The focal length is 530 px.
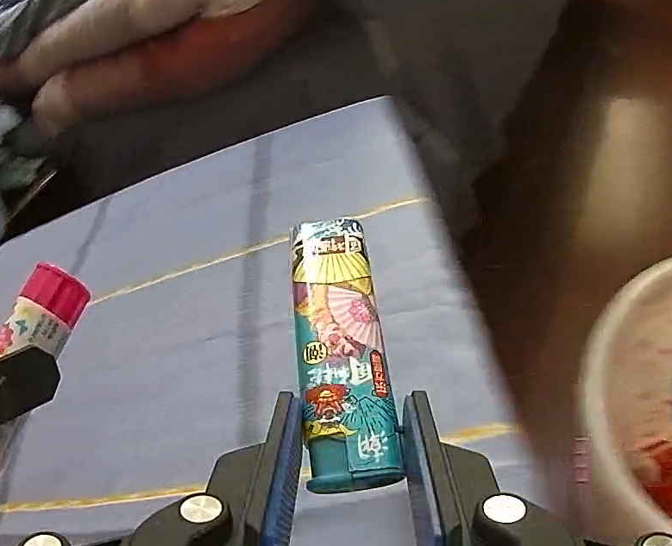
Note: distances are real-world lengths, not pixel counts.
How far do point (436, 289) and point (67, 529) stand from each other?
0.22 m

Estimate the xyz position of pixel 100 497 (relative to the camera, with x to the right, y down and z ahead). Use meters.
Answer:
(-0.116, 0.110, 0.225)

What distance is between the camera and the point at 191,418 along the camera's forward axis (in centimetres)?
24.5

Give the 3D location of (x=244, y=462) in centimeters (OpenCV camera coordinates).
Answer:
(-1.7, 3.5, 9.4)

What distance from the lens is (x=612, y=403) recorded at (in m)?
0.27

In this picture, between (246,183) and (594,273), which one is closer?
(246,183)

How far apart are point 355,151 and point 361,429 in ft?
0.94

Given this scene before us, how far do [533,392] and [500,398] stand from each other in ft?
1.96

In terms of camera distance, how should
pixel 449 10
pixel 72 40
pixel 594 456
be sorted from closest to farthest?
1. pixel 594 456
2. pixel 72 40
3. pixel 449 10

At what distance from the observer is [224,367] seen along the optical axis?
262 mm

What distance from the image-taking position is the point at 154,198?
430 millimetres

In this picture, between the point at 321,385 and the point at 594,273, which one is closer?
the point at 321,385

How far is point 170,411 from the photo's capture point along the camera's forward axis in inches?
9.94

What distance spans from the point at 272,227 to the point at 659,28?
175.2 cm

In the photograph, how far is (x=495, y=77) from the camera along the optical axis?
2.903 feet

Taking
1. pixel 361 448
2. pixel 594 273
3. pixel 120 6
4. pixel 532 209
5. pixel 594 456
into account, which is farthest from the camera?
pixel 532 209

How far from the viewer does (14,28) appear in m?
0.71

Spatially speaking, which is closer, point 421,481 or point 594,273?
point 421,481

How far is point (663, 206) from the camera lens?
0.90 meters

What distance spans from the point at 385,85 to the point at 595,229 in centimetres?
59.5

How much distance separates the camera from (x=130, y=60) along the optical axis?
587 millimetres

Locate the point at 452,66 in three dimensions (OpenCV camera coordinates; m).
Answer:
(0.172, -0.306, 0.731)

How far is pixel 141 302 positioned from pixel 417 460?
271 mm
